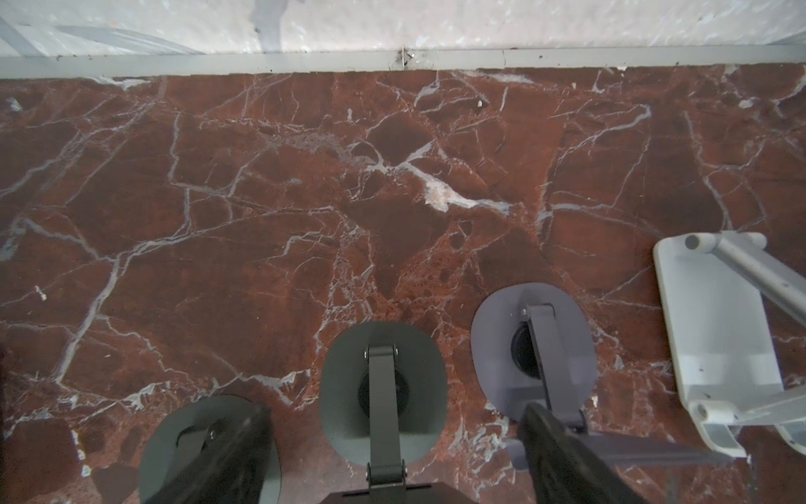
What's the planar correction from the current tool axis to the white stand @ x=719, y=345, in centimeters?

right 21.6, down 4.6

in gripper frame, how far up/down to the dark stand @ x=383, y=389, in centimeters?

down 4.9

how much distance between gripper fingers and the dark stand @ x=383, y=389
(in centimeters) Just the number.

7.0

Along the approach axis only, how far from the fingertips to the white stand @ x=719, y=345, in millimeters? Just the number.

77

